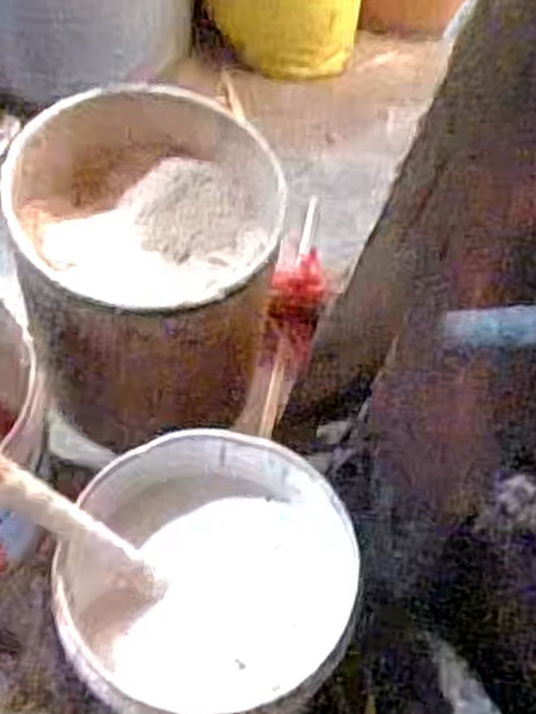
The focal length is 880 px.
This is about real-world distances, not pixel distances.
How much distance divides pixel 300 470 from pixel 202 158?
461 millimetres

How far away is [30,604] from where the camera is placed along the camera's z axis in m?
1.129

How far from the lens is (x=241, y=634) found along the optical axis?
0.929 meters

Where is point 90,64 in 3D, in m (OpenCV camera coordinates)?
(-0.303, -0.495, 1.500)

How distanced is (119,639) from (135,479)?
166 mm

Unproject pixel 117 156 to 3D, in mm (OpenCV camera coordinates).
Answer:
(-202, -266, 1174)

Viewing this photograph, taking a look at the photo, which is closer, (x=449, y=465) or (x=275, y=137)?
(x=449, y=465)

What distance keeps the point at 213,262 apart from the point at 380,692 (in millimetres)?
593

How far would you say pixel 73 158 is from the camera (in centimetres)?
114.8

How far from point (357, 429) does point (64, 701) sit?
1.711 ft

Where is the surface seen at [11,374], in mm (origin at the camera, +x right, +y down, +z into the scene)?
(-346, 24, 1178)

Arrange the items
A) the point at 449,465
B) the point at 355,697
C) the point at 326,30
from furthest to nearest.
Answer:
the point at 326,30 > the point at 355,697 > the point at 449,465

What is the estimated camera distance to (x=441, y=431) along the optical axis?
0.910 metres

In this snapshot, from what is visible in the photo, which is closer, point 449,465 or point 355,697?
point 449,465

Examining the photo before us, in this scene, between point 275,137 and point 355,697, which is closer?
point 355,697

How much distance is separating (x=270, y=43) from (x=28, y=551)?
0.995 metres

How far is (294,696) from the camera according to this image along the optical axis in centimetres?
84.1

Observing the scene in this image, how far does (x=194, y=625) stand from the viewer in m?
0.929

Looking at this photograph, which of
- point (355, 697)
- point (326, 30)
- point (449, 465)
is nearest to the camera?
point (449, 465)

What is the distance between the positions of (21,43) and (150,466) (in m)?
0.863

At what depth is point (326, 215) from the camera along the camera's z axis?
1.561 m

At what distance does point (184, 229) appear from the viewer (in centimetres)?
119.0

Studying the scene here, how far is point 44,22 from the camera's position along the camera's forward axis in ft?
4.704
